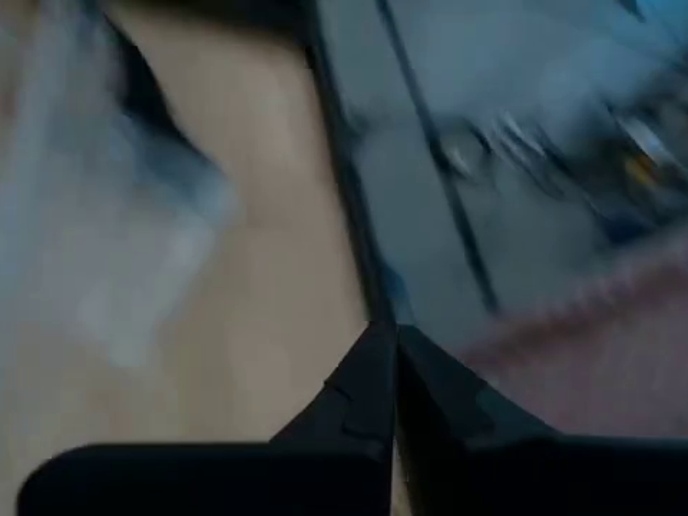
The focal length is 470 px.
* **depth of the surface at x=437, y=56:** 209.2 cm
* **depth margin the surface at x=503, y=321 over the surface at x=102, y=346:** 69.2 cm
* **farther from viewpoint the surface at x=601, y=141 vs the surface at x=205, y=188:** The surface at x=601, y=141
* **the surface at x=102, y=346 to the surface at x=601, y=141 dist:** 273.3 cm
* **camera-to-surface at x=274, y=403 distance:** 35.6 cm
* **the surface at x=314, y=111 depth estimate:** 51.6 cm
